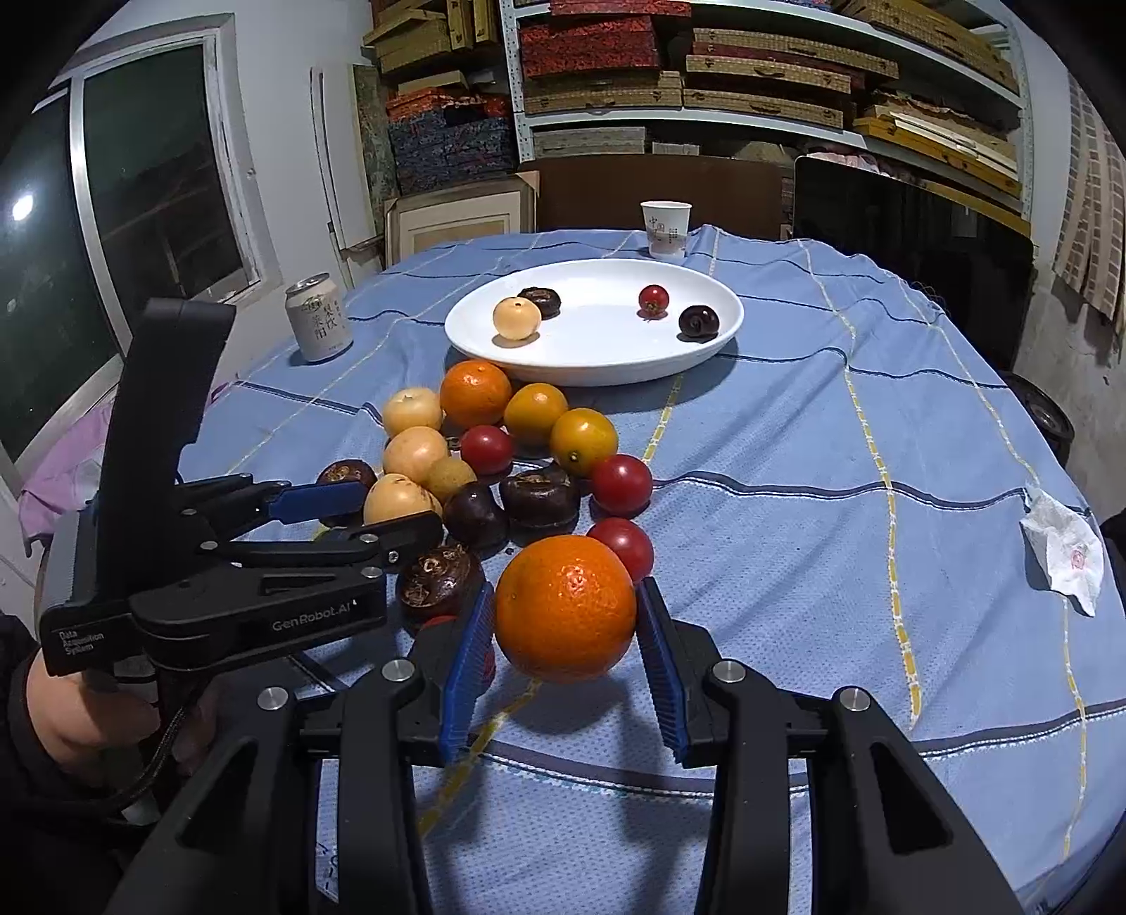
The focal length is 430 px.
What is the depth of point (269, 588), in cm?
10.2
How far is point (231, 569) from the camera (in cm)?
9.8
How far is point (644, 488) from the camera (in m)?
0.208
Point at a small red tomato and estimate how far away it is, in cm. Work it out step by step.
Location: (619, 535)
Edges: (602, 520), (651, 570)
Size in pixels = sqrt((651 - 602)^2 + (570 - 520)^2) = 70 px
Real size: about 2.9 cm
Distance from the camera = focal length * real size / size in pixels = 430 * 2.9 / 70 = 17.8 cm
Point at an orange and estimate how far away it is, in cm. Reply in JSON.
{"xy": [564, 595], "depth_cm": 10.9}
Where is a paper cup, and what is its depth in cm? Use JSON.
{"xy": [666, 217], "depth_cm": 51.0}
